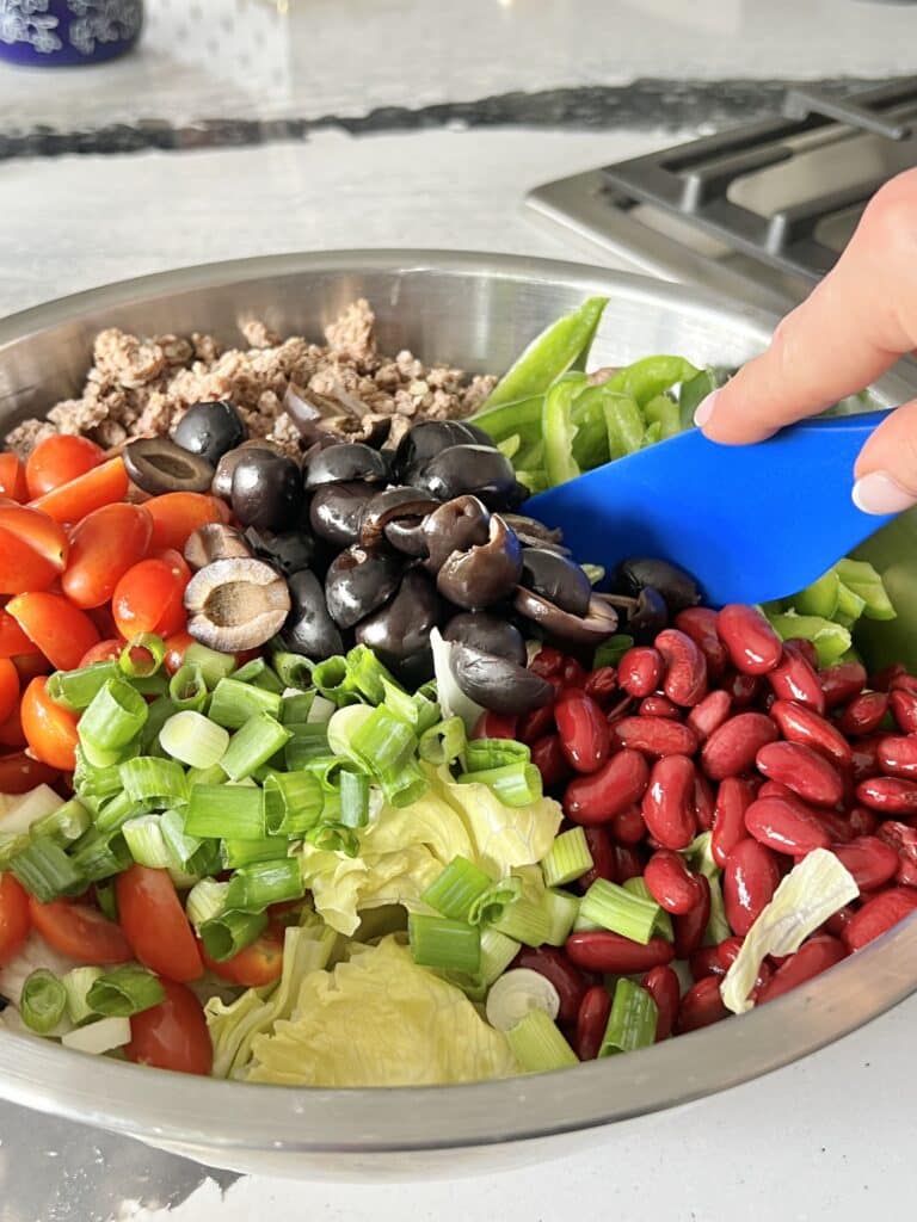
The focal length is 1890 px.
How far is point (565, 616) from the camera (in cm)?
34.3
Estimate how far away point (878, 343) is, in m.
0.298
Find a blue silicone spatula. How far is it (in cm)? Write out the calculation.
Pixel: (724, 507)
Edge pixels: (528, 512), (887, 517)
Apparent size = √((887 − 528)² + (517 − 512)²) = 359 px
Physical size ≈ 7.0 cm
Depth = focal length × physical size ÷ apparent size = 1890 × 7.0 ÷ 359 = 36.9 cm
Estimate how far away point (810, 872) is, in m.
0.313
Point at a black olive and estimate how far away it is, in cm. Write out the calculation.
Pixel: (469, 475)
Edge pixels: (419, 470), (515, 480)
Apparent size = √((515 − 419)² + (480 − 470)²) = 97 px
Physical size ≈ 1.8 cm
Depth = focal length × physical size ÷ apparent size = 1890 × 1.8 ÷ 97 = 35.1 cm
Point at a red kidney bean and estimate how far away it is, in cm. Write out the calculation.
Pixel: (616, 952)
Edge pixels: (566, 949), (674, 956)
Apparent size = √((674 − 566)² + (956 − 949)²) = 108 px
Physical size ≈ 1.8 cm
Depth = focal length × physical size ÷ apparent size = 1890 × 1.8 ÷ 108 = 31.5 cm
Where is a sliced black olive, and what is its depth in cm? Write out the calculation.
Pixel: (567, 621)
Edge pixels: (514, 605), (615, 629)
Apparent size = √((615 − 514)² + (629 − 605)²) = 104 px
Physical size ≈ 1.9 cm
Depth = focal length × physical size ÷ apparent size = 1890 × 1.9 ÷ 104 = 34.5 cm
